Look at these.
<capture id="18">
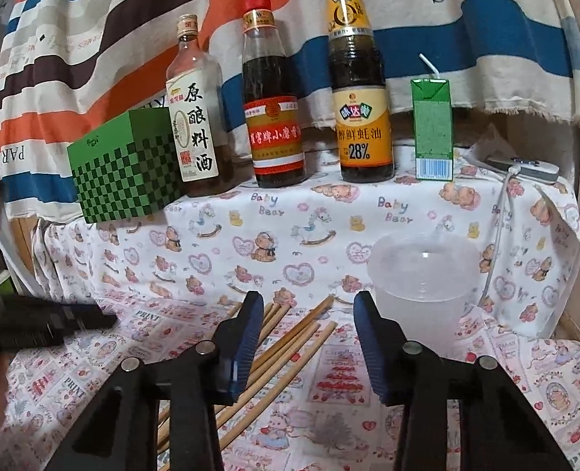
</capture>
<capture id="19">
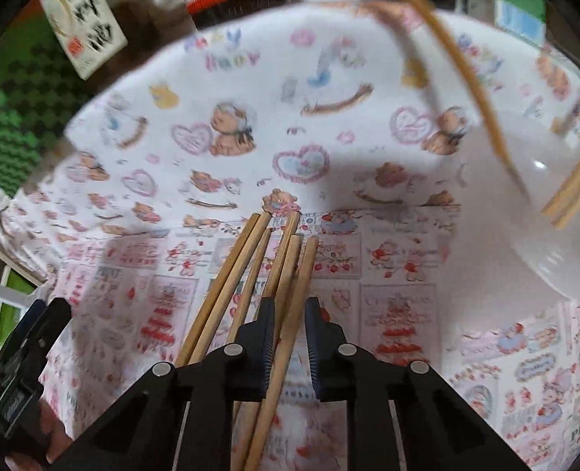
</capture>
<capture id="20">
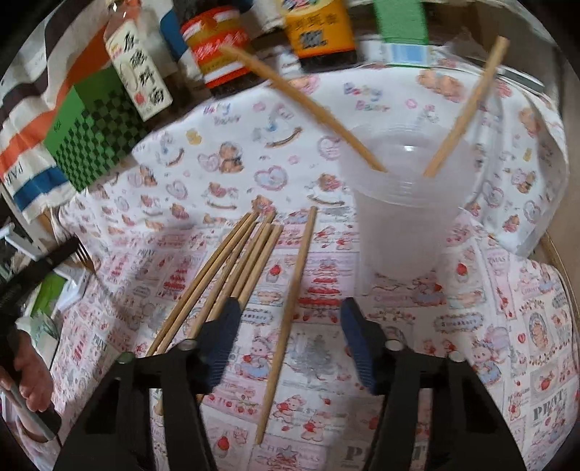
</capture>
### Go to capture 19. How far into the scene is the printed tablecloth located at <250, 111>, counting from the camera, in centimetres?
~11.6 cm.

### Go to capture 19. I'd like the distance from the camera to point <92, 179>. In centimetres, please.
~15.3 cm.

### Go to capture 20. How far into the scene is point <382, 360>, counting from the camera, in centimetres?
~6.9 cm.

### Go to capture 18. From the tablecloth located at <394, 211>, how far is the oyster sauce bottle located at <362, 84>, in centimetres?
~13.2 cm.

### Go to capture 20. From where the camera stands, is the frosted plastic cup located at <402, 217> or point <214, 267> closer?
The frosted plastic cup located at <402, 217>.

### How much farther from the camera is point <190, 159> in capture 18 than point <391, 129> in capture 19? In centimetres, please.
18.8 cm.

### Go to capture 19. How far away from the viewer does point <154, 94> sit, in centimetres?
~10.0 cm.

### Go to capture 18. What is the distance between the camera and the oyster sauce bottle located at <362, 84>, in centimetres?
~21.8 cm.

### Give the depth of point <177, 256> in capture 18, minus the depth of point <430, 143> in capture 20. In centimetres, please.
20.3 cm.

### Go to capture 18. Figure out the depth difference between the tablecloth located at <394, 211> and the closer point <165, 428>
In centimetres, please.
~8.0 cm.

